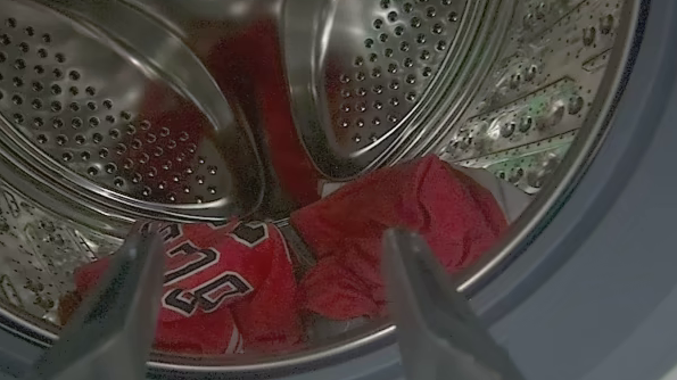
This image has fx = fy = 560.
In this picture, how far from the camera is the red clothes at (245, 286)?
0.396m, roughly.
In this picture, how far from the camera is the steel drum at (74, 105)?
0.499m, roughly.
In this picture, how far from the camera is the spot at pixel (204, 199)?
0.575m, roughly.
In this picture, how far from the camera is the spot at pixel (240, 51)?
0.509m, roughly.
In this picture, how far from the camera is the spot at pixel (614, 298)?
0.213m, roughly.
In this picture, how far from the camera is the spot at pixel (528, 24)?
0.498m, roughly.
